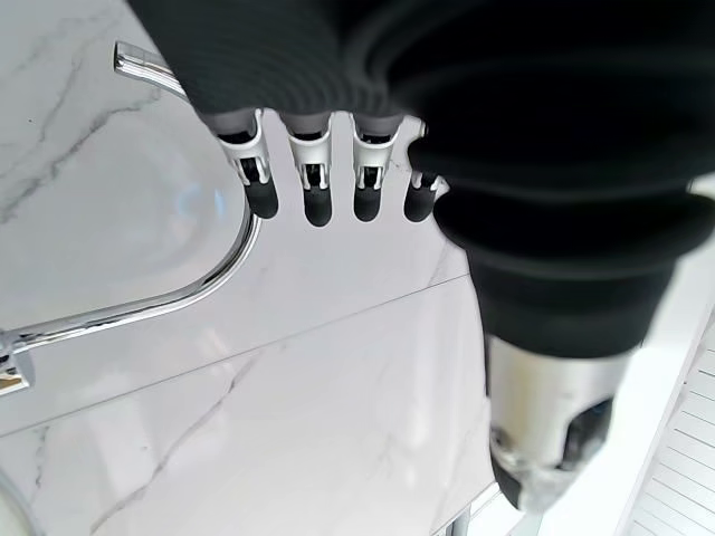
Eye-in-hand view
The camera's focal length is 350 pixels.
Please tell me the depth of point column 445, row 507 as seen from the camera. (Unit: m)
1.010
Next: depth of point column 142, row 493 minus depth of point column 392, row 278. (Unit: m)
-0.158
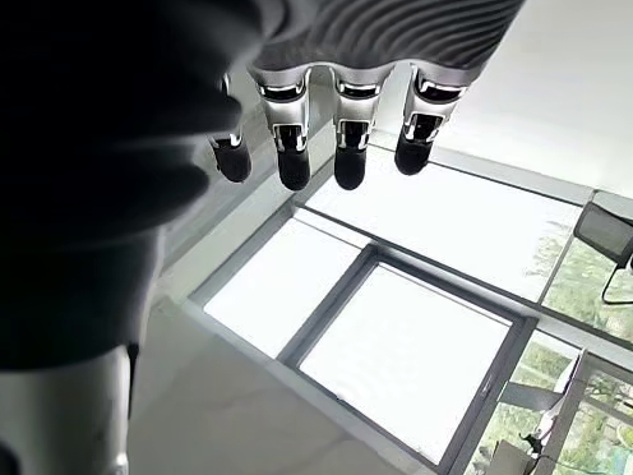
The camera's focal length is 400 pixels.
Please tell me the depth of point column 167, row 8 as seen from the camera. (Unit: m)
0.048
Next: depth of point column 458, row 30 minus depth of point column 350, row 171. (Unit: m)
-0.101
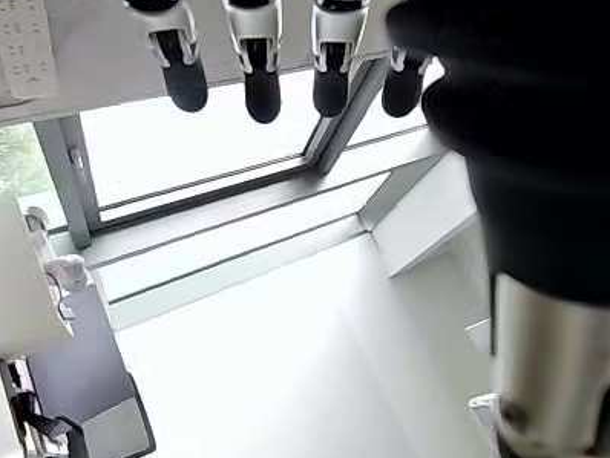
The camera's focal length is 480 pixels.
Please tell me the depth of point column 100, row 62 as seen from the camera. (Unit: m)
0.810
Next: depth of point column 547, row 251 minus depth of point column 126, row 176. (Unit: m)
-1.970
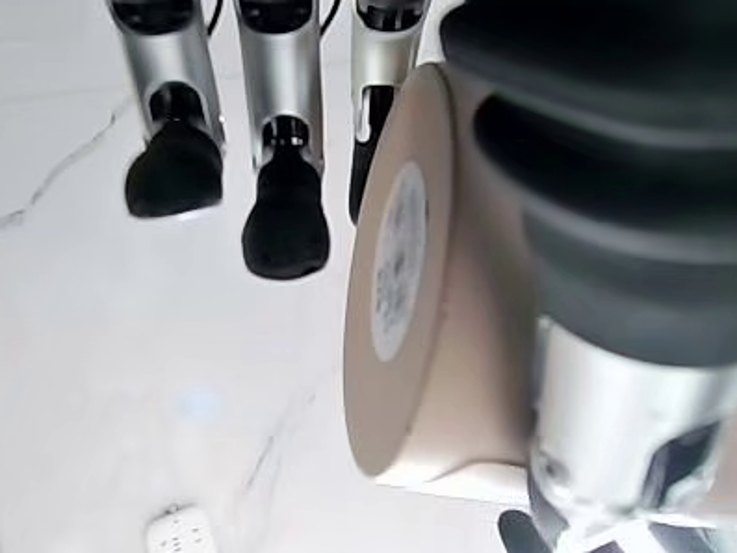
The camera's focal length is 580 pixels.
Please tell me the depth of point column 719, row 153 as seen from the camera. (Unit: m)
0.057
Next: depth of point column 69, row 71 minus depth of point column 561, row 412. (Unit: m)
0.666
